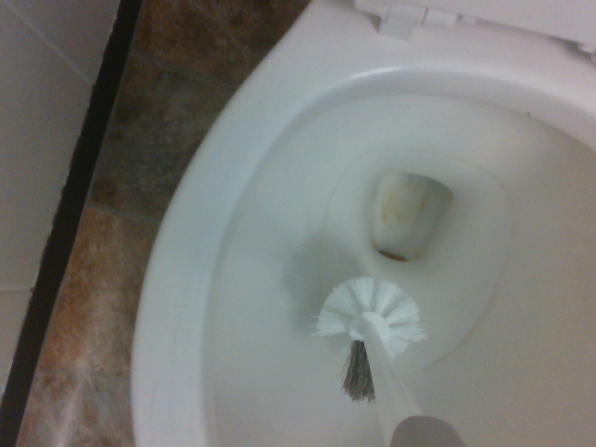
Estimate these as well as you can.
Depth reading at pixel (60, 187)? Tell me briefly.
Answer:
I'd estimate 593 mm.
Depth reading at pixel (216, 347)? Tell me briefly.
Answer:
I'd estimate 359 mm.
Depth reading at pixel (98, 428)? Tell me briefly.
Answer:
I'd estimate 673 mm.
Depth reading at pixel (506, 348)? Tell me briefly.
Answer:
I'd estimate 441 mm.
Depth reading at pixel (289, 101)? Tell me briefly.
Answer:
I'd estimate 315 mm.
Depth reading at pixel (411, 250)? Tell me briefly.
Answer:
I'd estimate 536 mm.
